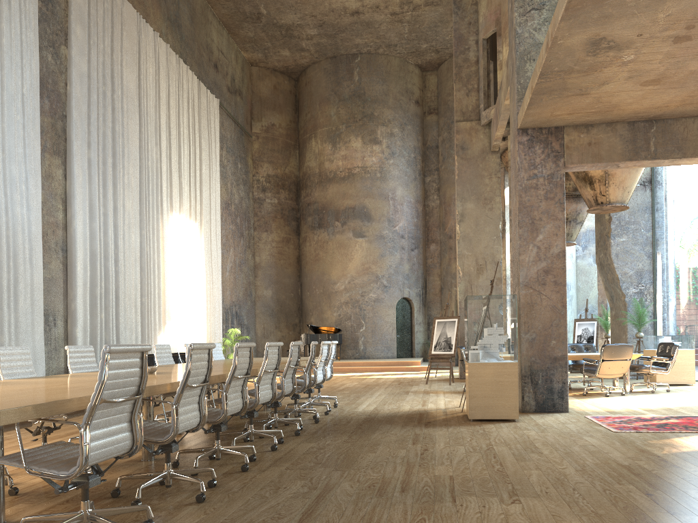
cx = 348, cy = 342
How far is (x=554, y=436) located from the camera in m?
6.12

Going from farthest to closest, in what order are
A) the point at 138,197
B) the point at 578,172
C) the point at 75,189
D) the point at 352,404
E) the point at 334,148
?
the point at 334,148 → the point at 138,197 → the point at 578,172 → the point at 75,189 → the point at 352,404

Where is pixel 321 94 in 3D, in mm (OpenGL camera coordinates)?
(-1035, 9315, -22468)

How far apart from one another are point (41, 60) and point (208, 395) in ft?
23.1

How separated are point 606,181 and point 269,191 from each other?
552 inches

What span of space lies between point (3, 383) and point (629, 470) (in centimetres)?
465

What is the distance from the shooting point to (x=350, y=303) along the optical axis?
72.3ft

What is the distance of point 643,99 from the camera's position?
717cm

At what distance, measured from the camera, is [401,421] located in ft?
24.4

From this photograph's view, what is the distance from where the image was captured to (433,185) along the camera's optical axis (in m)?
23.5

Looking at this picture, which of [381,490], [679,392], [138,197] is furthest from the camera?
[138,197]

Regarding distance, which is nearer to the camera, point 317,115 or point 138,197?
point 138,197

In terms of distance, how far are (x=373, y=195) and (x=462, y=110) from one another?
7119mm

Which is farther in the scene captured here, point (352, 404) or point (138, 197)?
point (138, 197)

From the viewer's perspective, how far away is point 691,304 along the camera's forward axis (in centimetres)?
2820

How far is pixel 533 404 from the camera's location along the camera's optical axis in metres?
8.11

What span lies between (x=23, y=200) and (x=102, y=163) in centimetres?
280

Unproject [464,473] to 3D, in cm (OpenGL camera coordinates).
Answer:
(87, -99, -452)

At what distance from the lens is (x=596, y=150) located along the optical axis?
314 inches

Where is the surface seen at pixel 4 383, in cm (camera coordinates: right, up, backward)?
(-242, -29, -421)

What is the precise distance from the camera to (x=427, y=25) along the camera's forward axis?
2009cm

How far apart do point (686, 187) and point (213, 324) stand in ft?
46.8

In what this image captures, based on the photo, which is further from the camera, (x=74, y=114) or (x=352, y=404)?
(x=74, y=114)
